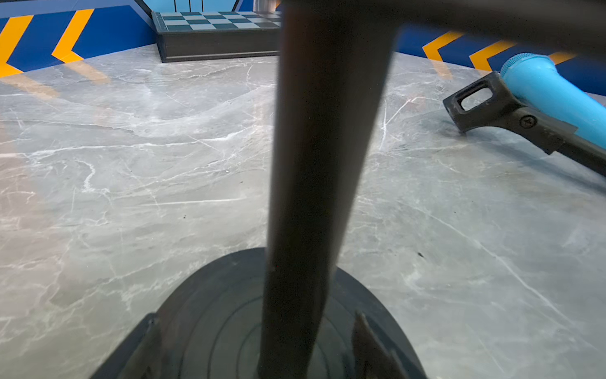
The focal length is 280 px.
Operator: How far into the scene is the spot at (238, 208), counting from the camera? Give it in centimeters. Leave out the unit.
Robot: 18.1
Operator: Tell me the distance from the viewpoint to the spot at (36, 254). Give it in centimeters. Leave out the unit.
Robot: 13.0
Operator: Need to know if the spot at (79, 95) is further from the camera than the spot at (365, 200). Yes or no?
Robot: yes
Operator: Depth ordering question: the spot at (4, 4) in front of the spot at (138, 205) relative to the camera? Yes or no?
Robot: no
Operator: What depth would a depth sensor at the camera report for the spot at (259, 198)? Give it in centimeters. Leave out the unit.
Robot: 19.1
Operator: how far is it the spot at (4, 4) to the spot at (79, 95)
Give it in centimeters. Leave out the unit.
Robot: 17.0
